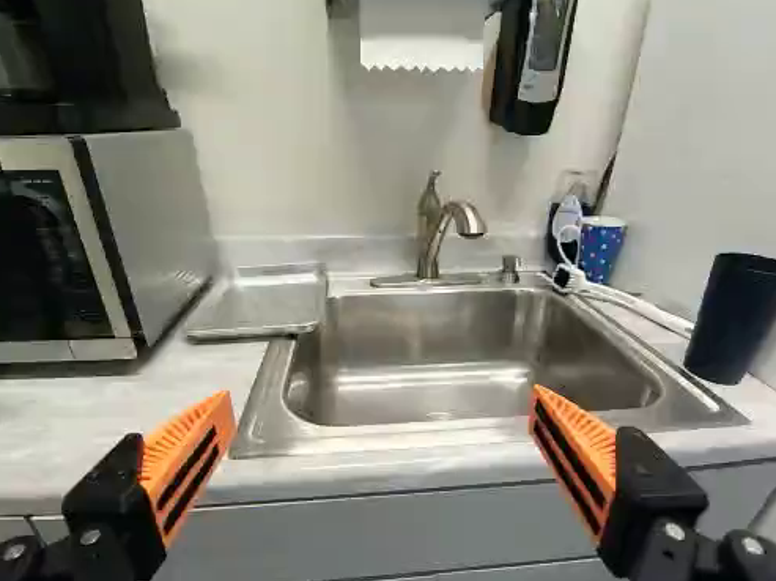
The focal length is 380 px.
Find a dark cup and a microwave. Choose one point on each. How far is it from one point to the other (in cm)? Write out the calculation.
Dark cup: at (742, 315), depth ≈ 47.8 cm
Microwave: at (167, 225), depth ≈ 62.9 cm
Offset in the image plane ≈ 83.6 cm
Depth offset = 62.9 - 47.8 = 15.1 cm
Total distance = √(offset in the image plane² + depth offset²) = √(83.6² + 15.1²) = 85.0 cm
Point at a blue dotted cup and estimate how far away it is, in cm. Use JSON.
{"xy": [600, 247], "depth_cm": 78.9}
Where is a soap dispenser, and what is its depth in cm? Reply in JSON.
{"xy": [546, 44], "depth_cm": 69.5}
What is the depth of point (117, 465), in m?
0.12
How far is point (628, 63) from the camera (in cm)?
79.5
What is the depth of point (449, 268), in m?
0.94
